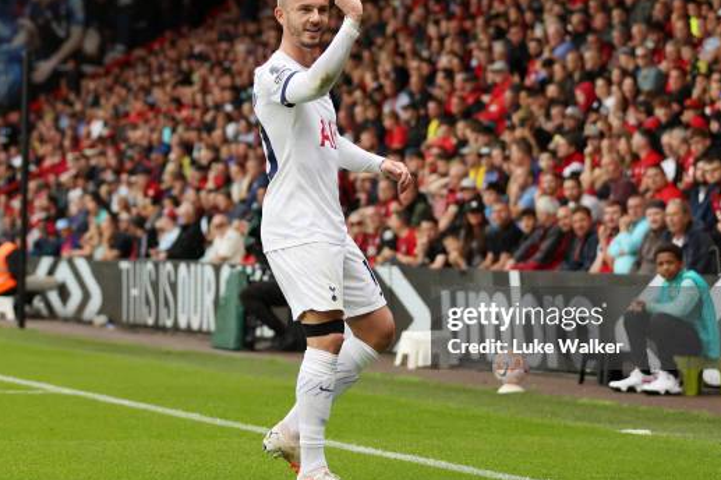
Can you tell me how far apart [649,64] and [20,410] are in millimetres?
10144

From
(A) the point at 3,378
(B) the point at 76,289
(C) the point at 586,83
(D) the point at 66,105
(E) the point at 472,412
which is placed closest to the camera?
(E) the point at 472,412

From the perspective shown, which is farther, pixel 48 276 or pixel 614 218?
pixel 48 276

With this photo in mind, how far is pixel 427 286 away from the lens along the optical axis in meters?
17.3

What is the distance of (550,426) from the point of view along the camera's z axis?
1105 cm

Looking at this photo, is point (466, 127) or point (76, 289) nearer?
point (466, 127)

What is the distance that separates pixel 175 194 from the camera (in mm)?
27406

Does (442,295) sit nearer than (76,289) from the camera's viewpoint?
Yes

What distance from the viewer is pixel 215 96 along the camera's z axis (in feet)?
102

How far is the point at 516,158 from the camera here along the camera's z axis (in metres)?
19.1

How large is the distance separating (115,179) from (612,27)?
13402mm

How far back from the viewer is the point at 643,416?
12046 millimetres

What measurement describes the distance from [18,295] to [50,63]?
62.0 feet

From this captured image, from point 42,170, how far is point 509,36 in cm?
1696

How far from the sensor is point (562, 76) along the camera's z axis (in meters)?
20.6

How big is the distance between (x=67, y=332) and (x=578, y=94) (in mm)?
8817

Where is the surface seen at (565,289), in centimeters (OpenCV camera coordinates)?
(196, 47, 1493)

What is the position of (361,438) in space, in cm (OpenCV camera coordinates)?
(1, 128, 1005)

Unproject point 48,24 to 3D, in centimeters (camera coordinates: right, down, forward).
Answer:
(-850, -586, 4244)

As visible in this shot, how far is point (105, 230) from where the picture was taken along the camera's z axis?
2676 centimetres

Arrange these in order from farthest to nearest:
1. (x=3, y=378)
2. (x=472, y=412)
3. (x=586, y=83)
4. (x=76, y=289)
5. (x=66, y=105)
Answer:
1. (x=66, y=105)
2. (x=76, y=289)
3. (x=586, y=83)
4. (x=3, y=378)
5. (x=472, y=412)

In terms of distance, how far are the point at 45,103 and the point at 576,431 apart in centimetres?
3236

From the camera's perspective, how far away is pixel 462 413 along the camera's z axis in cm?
1200
